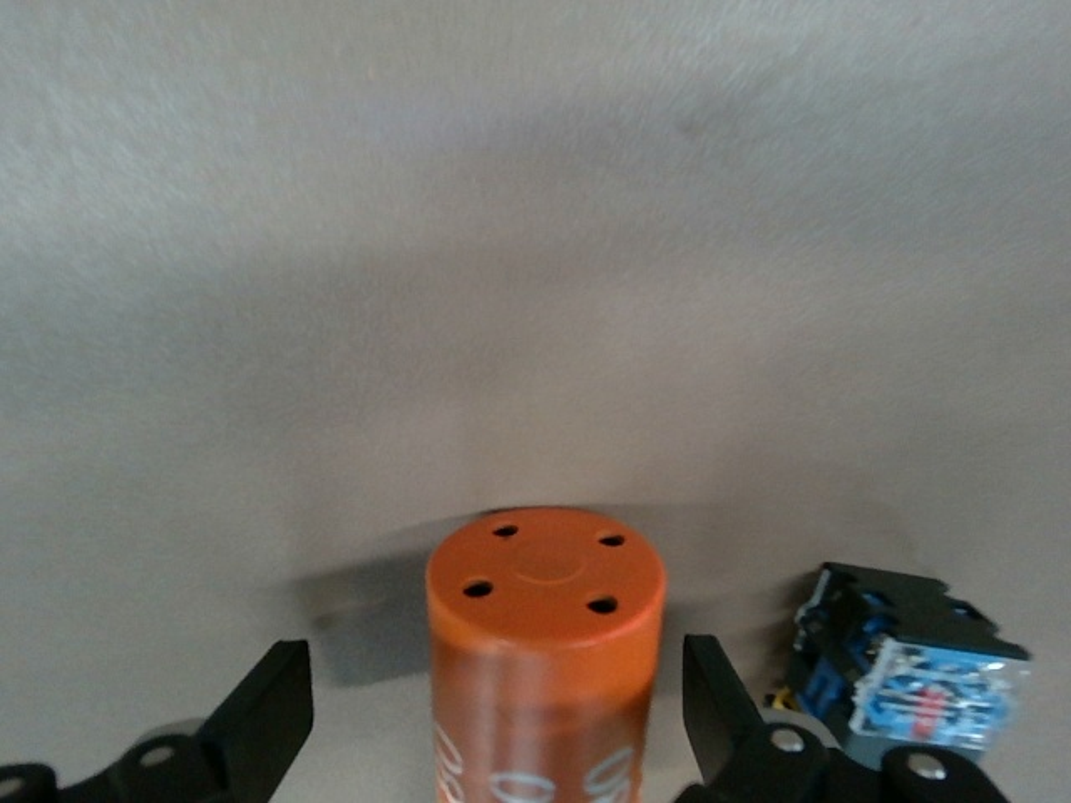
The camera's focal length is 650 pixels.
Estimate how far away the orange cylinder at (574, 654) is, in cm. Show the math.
Real size ≈ 4.2 cm
Edges: (430, 654), (658, 654)
Apparent size = 658 - 430 = 228 px
Depth = focal length * real size / apparent size = 650 * 4.2 / 228 = 12.0 cm
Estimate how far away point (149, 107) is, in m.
0.11
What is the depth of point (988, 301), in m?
0.14
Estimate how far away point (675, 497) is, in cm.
14.6
